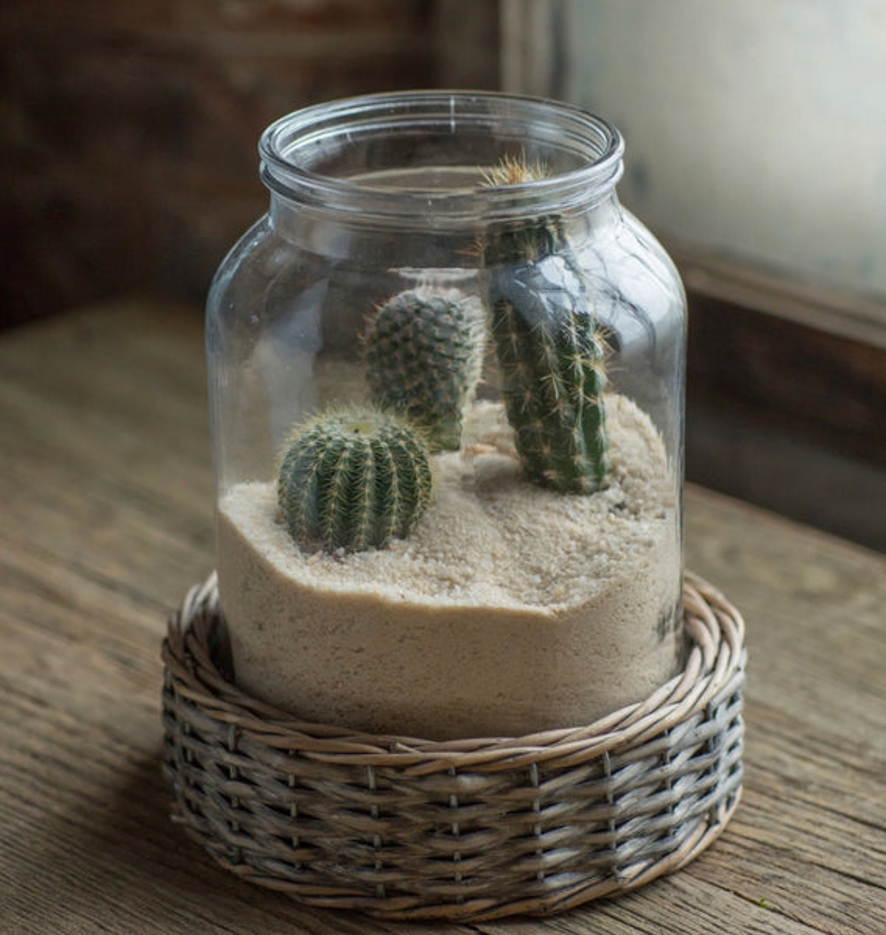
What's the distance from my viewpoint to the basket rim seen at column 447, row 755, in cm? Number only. 74.1
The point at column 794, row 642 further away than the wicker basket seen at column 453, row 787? yes
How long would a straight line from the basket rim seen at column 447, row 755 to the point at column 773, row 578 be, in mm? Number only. 318
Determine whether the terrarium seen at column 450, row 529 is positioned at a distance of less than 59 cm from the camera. no
